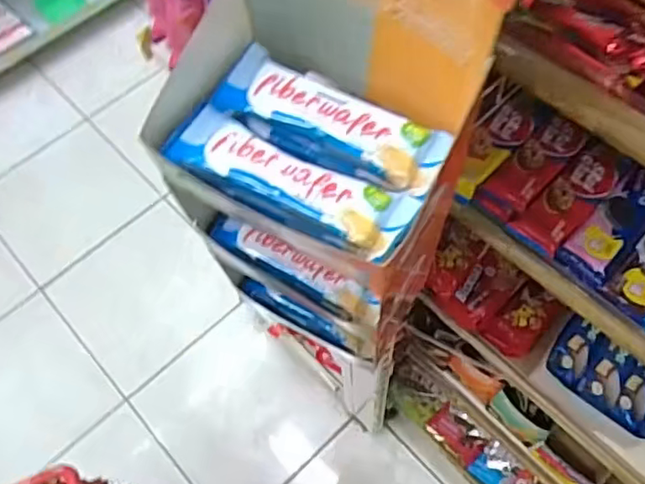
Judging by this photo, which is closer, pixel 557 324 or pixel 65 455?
pixel 557 324

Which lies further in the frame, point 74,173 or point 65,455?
point 74,173

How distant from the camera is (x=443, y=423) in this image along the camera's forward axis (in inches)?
46.94

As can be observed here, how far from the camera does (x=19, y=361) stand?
1.57 m

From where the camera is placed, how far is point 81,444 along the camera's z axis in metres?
1.36

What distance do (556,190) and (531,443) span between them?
0.49 metres

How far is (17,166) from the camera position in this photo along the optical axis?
1804 mm

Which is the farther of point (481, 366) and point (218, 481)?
point (218, 481)

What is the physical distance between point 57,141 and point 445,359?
4.548ft

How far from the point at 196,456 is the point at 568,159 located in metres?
1.08

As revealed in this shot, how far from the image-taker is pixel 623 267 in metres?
0.56

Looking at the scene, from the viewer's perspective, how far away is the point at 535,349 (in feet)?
2.58

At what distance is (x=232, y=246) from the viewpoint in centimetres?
45.8

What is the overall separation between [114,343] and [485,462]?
94.2 cm

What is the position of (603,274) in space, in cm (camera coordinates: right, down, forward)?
(25.5, 2.9, 56.1)

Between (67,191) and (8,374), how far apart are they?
0.55 m

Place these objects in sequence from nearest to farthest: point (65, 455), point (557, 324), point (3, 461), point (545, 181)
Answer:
point (545, 181) < point (557, 324) < point (65, 455) < point (3, 461)

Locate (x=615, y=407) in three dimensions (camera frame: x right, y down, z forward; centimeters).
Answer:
(35.3, 20.0, 74.5)

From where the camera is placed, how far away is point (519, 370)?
0.80 meters

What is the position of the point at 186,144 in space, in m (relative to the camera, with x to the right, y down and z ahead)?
(-0.076, -0.054, 0.344)

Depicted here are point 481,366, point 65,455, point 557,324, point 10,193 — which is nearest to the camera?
point 557,324

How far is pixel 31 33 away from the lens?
5.943ft

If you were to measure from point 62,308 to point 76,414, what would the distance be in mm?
294
